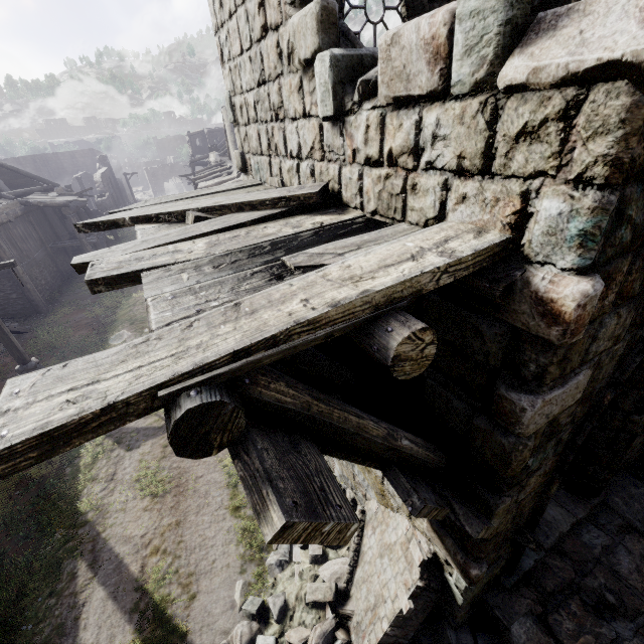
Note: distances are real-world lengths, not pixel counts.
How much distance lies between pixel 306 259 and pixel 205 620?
21.0 ft

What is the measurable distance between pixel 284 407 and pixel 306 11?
334 centimetres

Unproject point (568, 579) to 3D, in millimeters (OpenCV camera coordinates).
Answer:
(3373, 3524, 4414)

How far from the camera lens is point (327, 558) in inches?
225

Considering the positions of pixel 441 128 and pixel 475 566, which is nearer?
pixel 441 128

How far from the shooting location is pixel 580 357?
2.18m

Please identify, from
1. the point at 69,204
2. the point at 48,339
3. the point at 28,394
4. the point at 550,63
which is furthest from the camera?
the point at 69,204

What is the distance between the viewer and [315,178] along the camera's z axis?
12.3 ft

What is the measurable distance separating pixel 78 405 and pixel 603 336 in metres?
3.02

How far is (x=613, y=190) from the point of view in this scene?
1.47 m

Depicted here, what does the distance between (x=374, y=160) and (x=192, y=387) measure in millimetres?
2395

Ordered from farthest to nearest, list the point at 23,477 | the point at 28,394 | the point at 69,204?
the point at 69,204, the point at 23,477, the point at 28,394

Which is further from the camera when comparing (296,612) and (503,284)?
(296,612)

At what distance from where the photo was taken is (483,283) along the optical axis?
6.59ft

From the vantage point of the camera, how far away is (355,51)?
277 centimetres

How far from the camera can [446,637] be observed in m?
4.37

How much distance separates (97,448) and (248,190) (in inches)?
337

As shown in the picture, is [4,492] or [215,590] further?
[4,492]

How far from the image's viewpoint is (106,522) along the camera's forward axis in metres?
7.04

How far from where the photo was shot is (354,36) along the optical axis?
298cm

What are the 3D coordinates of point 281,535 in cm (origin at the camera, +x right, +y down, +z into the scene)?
(-14, 73, 110)

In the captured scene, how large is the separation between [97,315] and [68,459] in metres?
10.5

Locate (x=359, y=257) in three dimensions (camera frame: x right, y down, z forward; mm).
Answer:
(230, -395, 1959)
